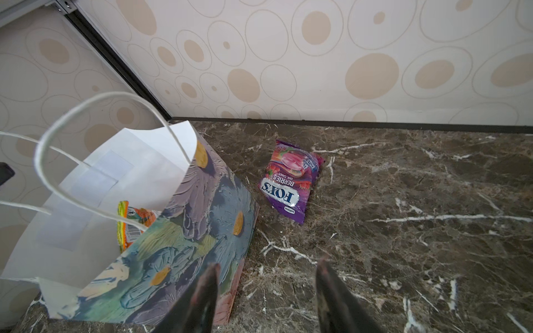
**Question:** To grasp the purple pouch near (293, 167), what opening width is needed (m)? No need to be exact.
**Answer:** 0.10

